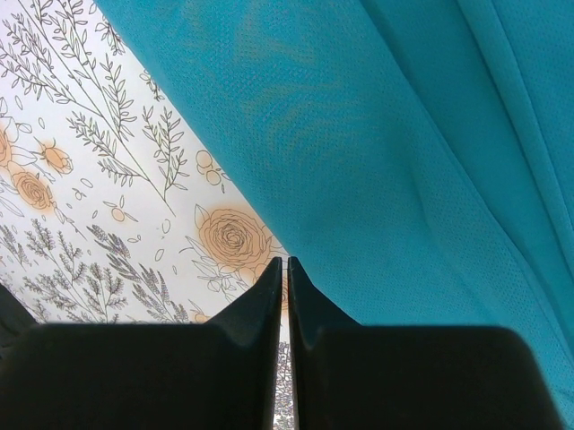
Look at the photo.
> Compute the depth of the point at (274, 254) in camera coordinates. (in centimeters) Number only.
19.6
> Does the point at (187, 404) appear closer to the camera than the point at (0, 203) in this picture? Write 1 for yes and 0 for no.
1
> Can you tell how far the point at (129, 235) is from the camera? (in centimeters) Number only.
22.1
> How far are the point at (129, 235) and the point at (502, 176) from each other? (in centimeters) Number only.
20.4
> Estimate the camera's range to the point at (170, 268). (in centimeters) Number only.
22.5
